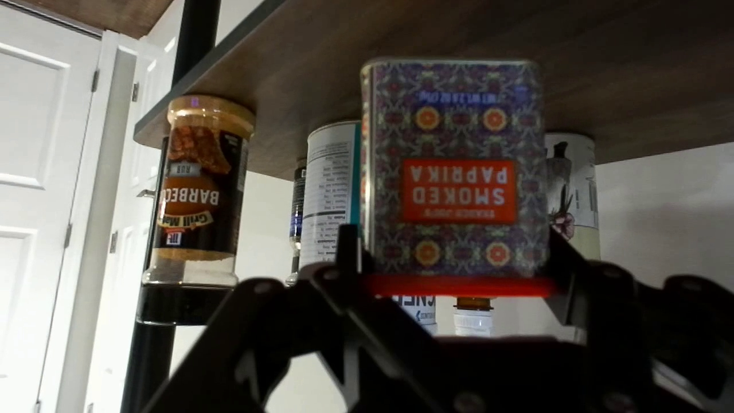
### Does the width of the patterned smoked paprika tin @ (459, 138) exceed 0.02 m? Yes or no?
Yes.

### Please report the distance between the lens and the patterned smoked paprika tin @ (459, 138). Measure in metres.
0.138 m.

